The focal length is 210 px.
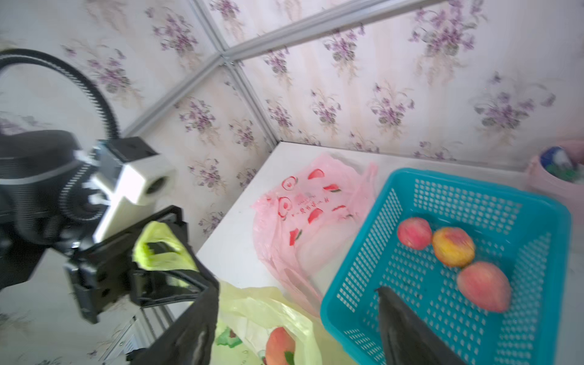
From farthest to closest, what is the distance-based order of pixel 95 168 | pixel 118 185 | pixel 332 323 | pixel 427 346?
pixel 332 323
pixel 95 168
pixel 118 185
pixel 427 346

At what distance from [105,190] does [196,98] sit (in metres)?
0.628

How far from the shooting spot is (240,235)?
699 millimetres

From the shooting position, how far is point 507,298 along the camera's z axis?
31.8 cm

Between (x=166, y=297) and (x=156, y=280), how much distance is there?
1.7cm

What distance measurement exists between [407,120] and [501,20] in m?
0.246

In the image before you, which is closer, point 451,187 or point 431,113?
point 451,187

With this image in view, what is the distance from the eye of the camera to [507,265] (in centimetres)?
37.1

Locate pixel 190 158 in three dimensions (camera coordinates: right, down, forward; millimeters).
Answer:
(-359, -78, 734)

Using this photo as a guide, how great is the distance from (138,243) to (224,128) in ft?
2.281

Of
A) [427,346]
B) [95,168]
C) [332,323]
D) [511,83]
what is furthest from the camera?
[511,83]

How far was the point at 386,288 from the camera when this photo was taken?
0.091 meters

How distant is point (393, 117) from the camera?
586 millimetres

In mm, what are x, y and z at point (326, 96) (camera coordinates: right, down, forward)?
(112, -258, 658)

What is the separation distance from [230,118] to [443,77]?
27.00 inches

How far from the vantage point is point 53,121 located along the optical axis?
487mm

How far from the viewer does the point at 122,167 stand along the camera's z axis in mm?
156

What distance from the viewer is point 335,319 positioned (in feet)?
1.204

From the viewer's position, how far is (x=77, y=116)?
512 mm

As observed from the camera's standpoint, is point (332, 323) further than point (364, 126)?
No

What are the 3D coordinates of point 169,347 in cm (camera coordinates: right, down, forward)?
(-3.8, 4.7, 6.4)

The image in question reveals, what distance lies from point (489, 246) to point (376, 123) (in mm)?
389

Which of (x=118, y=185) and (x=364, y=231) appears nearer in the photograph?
(x=118, y=185)
